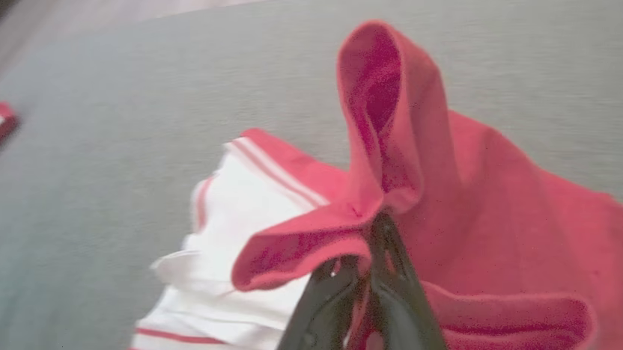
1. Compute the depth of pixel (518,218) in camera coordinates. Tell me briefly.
The depth of pixel (518,218) is 183 mm.
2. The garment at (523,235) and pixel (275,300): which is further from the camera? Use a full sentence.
Between the garment at (523,235) and pixel (275,300), the greater distance from the camera belongs to pixel (275,300).
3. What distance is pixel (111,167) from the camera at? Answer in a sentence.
The distance from the camera to pixel (111,167) comes out to 343 mm.
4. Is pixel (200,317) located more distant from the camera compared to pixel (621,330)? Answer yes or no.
yes
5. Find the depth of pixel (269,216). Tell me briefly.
The camera is separated from pixel (269,216) by 229 mm.
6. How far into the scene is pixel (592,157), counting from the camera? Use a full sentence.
In this image, the depth of pixel (592,157) is roughly 198 mm.
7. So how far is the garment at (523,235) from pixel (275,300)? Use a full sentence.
Going straight from the garment at (523,235) to pixel (275,300) covers 139 mm.
